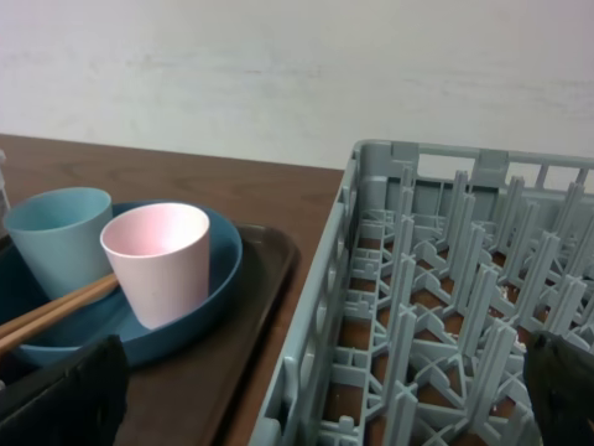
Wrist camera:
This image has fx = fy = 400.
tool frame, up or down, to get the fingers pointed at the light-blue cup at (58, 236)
To aim directly at the light-blue cup at (58, 236), the end effector must shift, in its own frame, down.

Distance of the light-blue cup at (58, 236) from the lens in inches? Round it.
The distance between the lens and the light-blue cup at (58, 236) is 11 inches.

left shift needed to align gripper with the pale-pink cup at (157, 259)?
yes

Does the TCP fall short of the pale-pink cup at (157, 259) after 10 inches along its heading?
no

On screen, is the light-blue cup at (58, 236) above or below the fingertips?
In the picture, the light-blue cup at (58, 236) is above the fingertips.

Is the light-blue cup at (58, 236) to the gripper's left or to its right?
For alignment with the light-blue cup at (58, 236), the direction of travel is left.

